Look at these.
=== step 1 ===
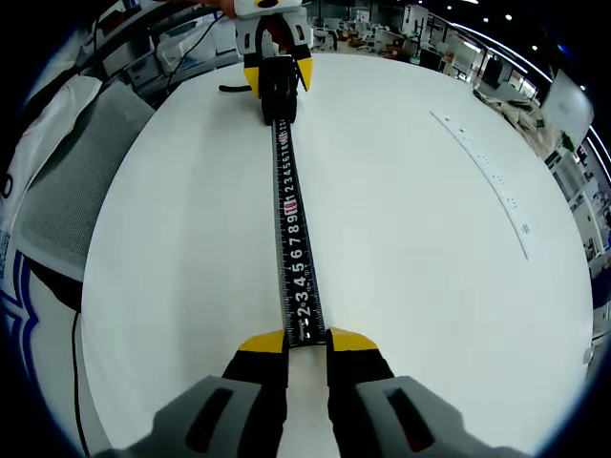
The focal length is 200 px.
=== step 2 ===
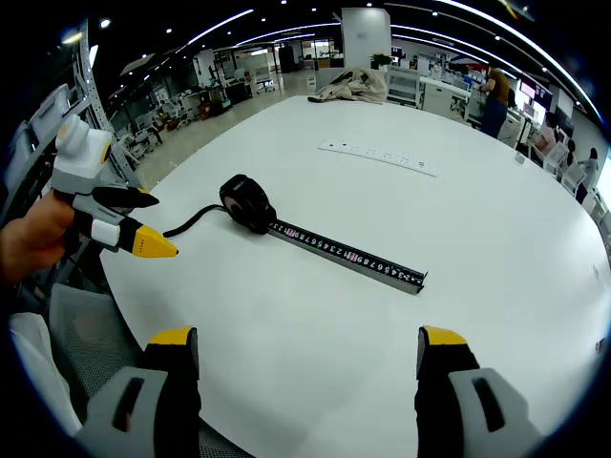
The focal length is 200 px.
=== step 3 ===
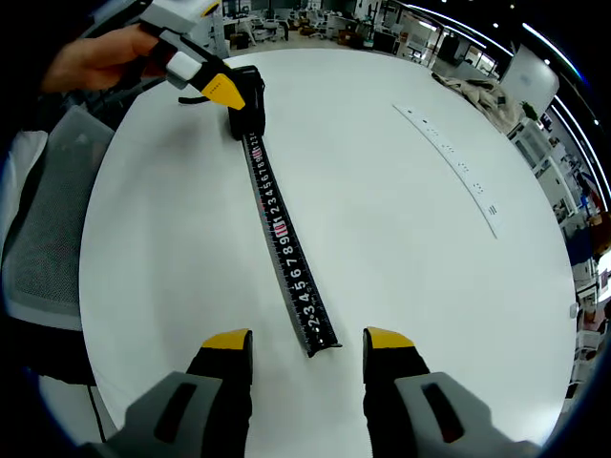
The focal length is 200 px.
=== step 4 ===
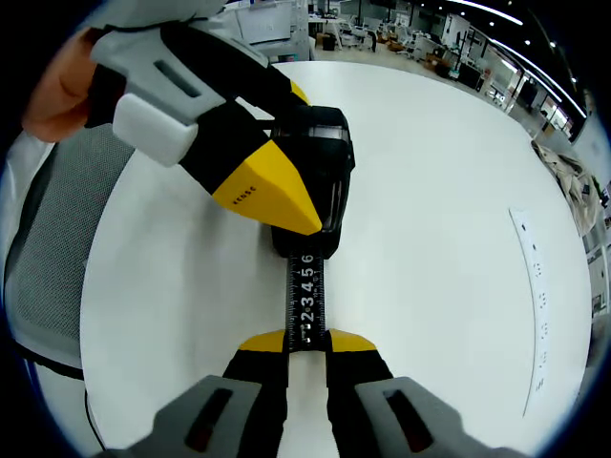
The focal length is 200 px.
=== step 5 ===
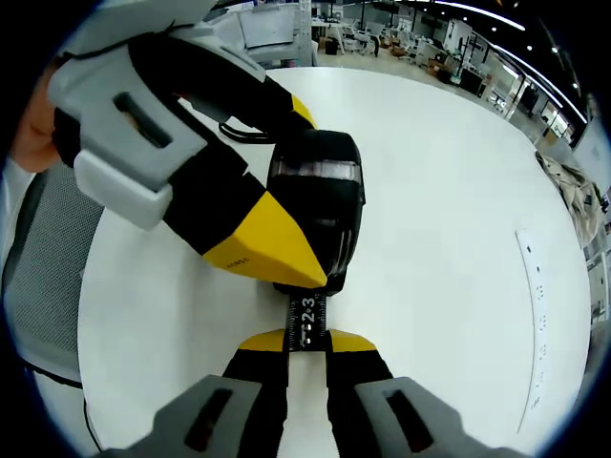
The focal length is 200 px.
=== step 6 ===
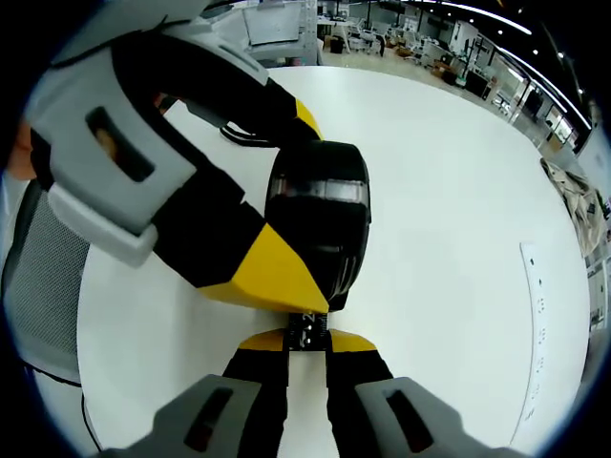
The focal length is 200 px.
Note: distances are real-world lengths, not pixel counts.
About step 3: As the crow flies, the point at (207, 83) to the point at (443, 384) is 27cm.
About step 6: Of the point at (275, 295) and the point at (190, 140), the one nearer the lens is the point at (275, 295).
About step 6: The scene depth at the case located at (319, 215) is 7cm.
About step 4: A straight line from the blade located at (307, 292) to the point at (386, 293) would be 6cm long.
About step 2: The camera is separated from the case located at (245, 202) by 28cm.
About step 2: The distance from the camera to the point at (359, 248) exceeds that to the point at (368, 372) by 10cm.
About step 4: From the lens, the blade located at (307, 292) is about 12cm away.
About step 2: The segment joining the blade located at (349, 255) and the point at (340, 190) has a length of 15cm.
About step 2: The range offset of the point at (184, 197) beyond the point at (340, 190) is 6cm.
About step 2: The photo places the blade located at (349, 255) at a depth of 27cm.
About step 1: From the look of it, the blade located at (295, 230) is 15cm from the camera.
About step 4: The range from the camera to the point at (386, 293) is 14cm.
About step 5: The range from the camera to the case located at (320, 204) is 8cm.
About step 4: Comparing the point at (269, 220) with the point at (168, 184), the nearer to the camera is the point at (269, 220).
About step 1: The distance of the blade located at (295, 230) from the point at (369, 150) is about 13cm.
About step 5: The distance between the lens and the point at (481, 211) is 17cm.
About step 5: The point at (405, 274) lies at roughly 14cm from the camera.
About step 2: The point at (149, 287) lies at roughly 28cm from the camera.
